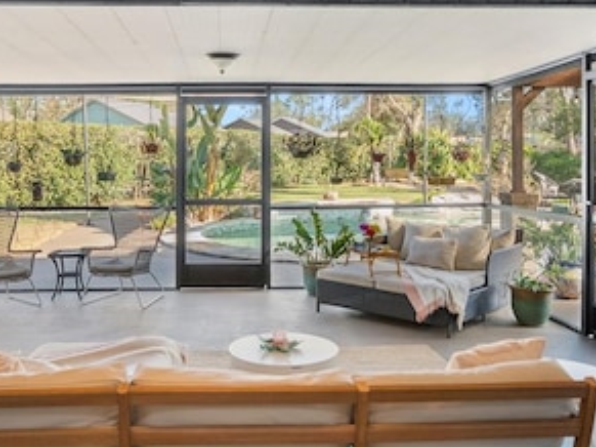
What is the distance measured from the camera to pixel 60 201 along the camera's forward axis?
8759mm

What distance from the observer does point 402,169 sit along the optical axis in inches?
363

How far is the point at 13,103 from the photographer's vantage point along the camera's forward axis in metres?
8.71

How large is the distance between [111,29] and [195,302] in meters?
3.28

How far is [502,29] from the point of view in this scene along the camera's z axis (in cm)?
564

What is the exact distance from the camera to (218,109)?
8.87 m

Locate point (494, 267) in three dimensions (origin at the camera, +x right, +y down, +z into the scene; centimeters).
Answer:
(177, 41, 688)

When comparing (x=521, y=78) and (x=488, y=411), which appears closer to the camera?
(x=488, y=411)

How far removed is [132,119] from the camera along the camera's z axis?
891 centimetres

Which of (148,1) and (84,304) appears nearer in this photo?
(148,1)

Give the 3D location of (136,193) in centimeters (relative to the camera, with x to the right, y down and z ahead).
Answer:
(-196, -35, 891)

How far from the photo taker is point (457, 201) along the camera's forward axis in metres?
9.13

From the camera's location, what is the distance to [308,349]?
13.5 feet

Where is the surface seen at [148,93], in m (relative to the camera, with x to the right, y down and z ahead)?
(-1.77, -1.52, 8.79)

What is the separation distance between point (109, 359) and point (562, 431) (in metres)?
1.77

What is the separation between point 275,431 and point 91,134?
734 centimetres

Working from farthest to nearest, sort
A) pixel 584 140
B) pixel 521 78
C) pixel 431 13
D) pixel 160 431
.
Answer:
pixel 521 78 → pixel 584 140 → pixel 431 13 → pixel 160 431

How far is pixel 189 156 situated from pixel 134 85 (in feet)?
3.44

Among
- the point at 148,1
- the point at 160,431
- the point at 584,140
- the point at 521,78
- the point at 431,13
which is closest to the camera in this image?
the point at 160,431

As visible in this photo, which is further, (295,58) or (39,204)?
(39,204)

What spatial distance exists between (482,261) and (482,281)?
1.23 ft

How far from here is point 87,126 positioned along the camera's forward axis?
8.88m

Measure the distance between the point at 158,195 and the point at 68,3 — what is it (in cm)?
512
